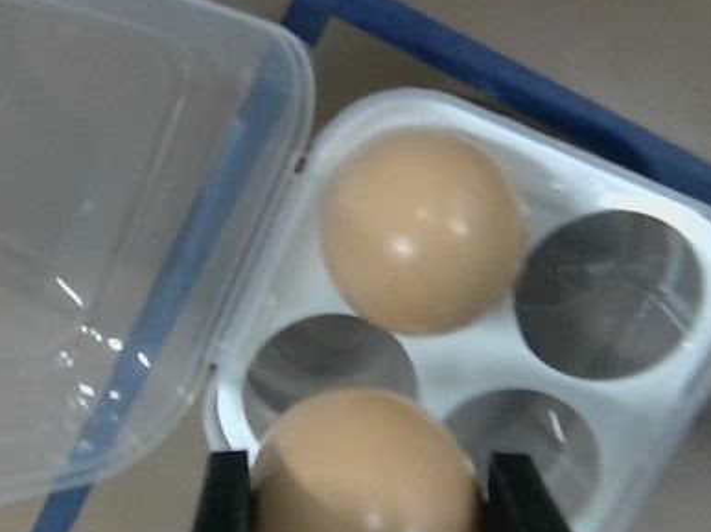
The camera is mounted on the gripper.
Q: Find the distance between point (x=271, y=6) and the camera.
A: ~200 millimetres
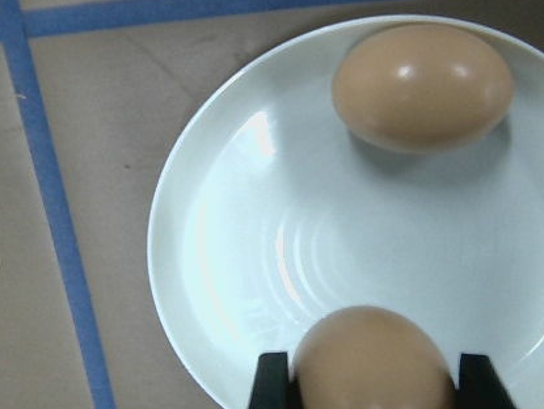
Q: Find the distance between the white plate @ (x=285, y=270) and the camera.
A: ~245 millimetres
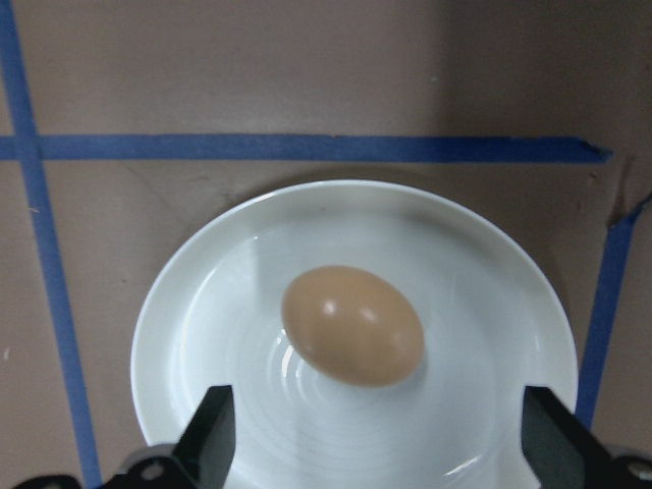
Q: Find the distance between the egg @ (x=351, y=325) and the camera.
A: ~194 millimetres
